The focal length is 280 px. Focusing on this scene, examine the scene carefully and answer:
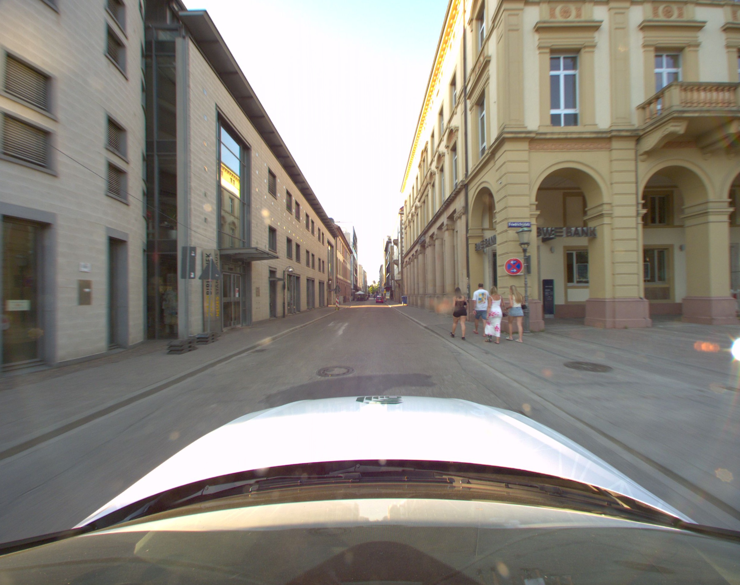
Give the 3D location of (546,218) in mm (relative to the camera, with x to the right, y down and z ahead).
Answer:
(8823, -3665, 14247)

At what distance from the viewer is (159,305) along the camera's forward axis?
398 inches

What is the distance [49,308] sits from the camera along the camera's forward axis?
6.12 meters

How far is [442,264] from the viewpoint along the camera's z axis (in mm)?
20708

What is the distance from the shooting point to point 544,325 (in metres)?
10.6

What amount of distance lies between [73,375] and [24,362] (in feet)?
4.75

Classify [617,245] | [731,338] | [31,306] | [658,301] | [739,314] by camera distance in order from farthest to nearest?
1. [658,301]
2. [739,314]
3. [617,245]
4. [731,338]
5. [31,306]

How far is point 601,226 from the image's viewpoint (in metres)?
10.3

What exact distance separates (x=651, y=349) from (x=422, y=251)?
73.7 feet

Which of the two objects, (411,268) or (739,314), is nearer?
(739,314)

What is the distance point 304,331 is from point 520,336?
859 cm

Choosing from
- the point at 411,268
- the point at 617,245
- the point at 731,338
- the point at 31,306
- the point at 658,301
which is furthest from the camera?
the point at 411,268

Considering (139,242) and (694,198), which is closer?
(139,242)

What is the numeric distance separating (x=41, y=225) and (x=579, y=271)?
20.0m

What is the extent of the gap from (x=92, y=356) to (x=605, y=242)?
16112 millimetres

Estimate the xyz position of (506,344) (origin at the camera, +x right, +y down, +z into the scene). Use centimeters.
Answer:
(356, 145, 753)

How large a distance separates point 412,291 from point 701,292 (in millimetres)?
25470

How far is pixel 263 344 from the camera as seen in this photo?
962 centimetres

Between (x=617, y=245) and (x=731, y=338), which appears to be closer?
(x=731, y=338)

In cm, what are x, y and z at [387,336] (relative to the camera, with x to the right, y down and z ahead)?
(44, 158, 975)

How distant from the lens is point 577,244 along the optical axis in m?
14.3

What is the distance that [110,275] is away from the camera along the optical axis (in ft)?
24.1

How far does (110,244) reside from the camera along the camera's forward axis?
7364mm
